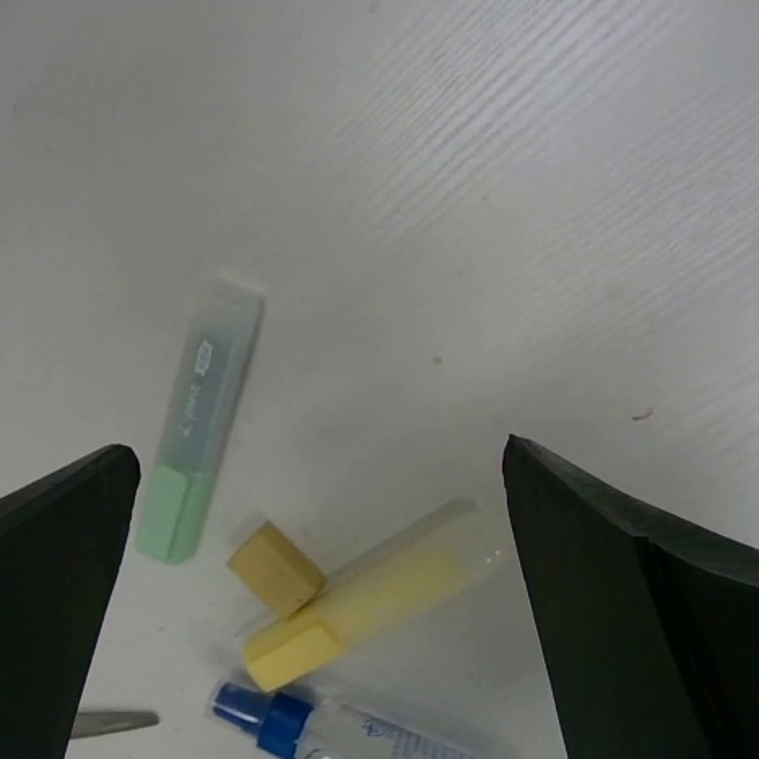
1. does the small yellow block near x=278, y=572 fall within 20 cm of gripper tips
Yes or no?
Yes.
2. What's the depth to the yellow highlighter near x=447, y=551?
23.1 cm.
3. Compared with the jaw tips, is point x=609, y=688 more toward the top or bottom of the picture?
Bottom.
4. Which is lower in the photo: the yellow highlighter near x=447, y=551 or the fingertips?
The yellow highlighter near x=447, y=551.
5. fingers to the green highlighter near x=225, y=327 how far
10.1 cm.
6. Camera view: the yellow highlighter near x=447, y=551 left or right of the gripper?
Right.
